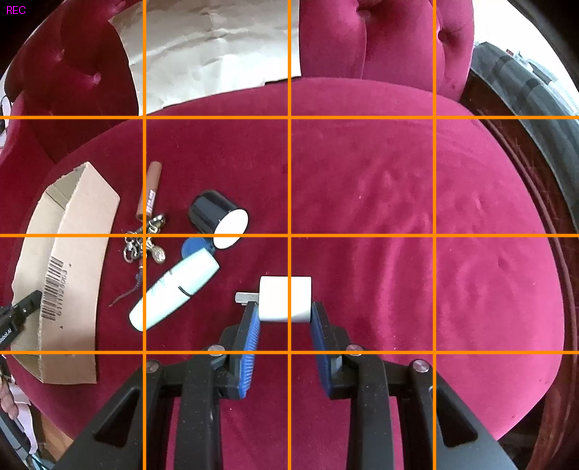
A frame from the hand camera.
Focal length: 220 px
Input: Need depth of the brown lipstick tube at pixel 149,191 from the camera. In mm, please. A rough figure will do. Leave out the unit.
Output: 191
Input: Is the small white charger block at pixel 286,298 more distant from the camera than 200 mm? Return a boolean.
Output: false
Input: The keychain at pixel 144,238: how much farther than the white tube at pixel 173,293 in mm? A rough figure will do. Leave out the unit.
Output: 35
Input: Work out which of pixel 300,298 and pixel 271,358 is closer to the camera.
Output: pixel 300,298
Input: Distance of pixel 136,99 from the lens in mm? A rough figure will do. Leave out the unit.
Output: 282
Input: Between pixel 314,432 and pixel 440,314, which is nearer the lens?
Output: pixel 314,432
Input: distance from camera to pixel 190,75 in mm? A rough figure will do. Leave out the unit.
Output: 268
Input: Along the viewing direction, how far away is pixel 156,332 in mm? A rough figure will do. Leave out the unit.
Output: 151
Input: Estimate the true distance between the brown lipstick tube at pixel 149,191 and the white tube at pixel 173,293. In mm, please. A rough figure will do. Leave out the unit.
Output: 118
